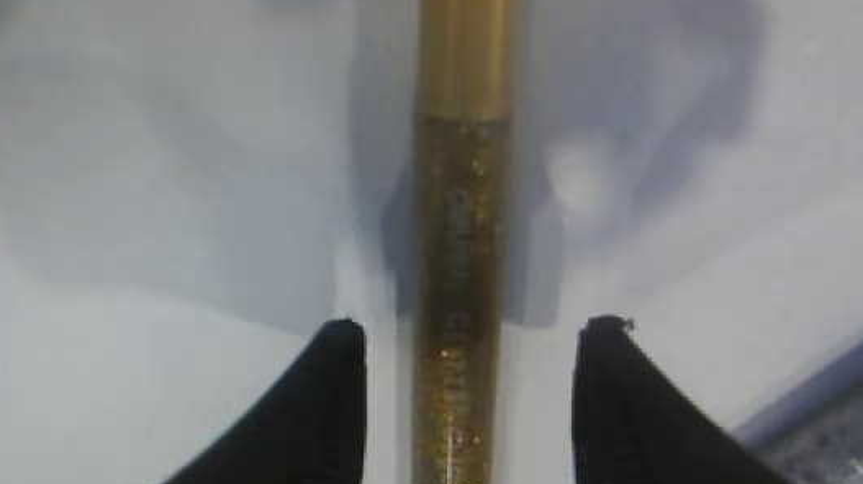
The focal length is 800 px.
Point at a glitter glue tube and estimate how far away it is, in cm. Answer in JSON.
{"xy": [462, 133], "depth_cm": 10.7}
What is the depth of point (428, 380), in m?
0.125
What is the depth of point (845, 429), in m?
0.139
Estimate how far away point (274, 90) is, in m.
0.115
